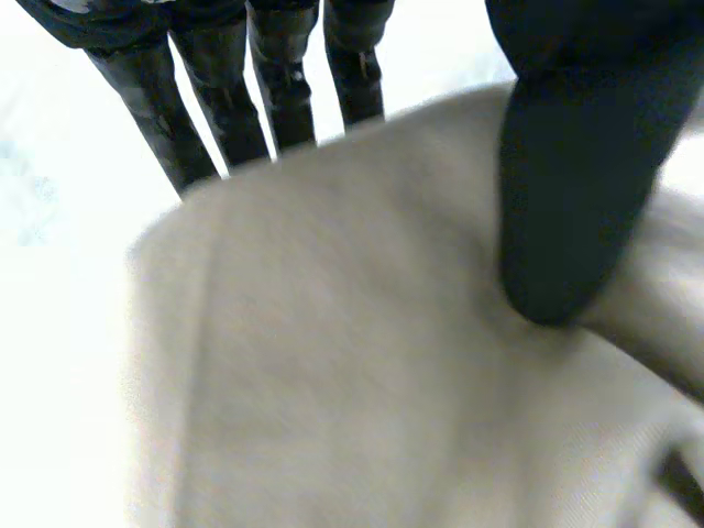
> Estimate how far from the lens the spot at column 18, row 348 is. (Unit: centimeters) A rough figure will do. Format: JSON
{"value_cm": 54}
> How far does the camera sit from the spot at column 39, row 399 in centimeters? A rough figure will do. Format: JSON
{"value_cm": 55}
> What depth does the camera see the spot at column 50, row 277 at in centimeters? A rough figure will do. Format: JSON
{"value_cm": 56}
> So is the spot at column 24, row 384 further from the camera than 30 cm, would you say? Format: JSON
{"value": true}
> how far is the spot at column 24, row 384 from the spot at column 72, row 142 in real life
(Unit: centimeters) A rough figure will do. Format: JSON
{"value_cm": 32}
> Range to the spot at column 26, row 333 in centimeters? A rough figure will do. Format: JSON
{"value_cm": 54}
> Checking: how far is the spot at column 99, row 88 from my camera right now in centimeters? A rough figure will do. Format: JSON
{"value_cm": 61}
